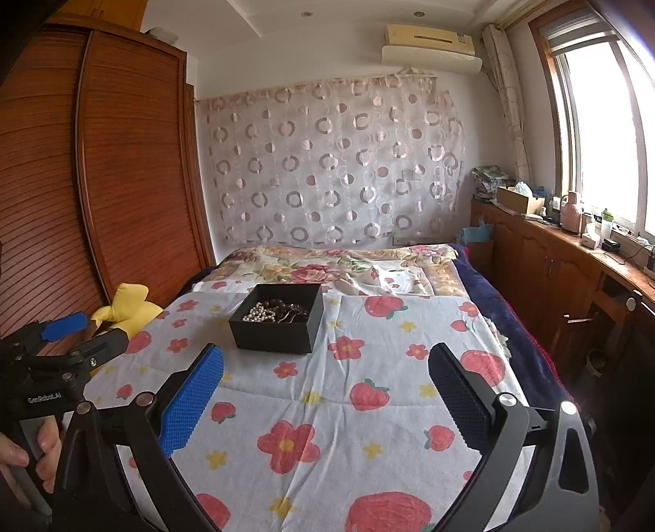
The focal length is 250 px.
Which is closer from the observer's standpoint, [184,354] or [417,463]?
[417,463]

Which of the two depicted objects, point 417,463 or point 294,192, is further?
point 294,192

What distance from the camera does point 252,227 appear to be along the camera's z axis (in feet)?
7.473

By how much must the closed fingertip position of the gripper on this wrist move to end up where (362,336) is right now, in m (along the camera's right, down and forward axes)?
(0.057, 0.060, 0.266)

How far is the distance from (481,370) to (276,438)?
0.283m

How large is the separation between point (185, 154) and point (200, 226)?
1.480 feet

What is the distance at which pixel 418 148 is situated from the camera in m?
1.815

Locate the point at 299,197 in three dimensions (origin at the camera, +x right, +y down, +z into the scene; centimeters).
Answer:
(-23.2, -69.2, 212.3)

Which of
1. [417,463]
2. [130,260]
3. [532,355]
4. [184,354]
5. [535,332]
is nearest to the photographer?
[417,463]

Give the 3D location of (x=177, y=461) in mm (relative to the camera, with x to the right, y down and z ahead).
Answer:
(-168, 210, 190)

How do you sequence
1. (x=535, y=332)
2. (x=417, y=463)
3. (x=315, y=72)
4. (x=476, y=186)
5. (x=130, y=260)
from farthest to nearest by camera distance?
1. (x=476, y=186)
2. (x=315, y=72)
3. (x=535, y=332)
4. (x=130, y=260)
5. (x=417, y=463)

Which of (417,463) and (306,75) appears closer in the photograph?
(417,463)

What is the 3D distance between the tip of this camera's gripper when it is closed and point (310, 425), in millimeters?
181

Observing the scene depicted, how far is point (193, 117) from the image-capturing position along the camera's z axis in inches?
69.45

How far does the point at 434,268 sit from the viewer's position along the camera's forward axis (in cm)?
119.3

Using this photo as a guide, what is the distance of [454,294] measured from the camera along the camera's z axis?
97.2 cm

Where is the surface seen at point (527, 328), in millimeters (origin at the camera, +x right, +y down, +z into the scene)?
(1252, 324, 1173)

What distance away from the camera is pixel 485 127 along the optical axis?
1630 millimetres

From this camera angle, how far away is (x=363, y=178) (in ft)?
6.573

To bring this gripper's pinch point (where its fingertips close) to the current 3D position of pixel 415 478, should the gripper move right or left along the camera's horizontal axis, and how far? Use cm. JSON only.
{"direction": "right", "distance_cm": 8.6}

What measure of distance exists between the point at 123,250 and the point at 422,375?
1.094m

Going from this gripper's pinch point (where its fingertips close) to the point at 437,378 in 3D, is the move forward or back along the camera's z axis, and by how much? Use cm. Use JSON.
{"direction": "back", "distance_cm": 3.4}

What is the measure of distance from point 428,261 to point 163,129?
5.139 feet

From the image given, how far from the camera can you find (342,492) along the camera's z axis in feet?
0.565

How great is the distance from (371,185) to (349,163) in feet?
0.872

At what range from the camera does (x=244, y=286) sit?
3.782 ft

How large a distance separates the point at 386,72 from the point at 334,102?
0.550 m
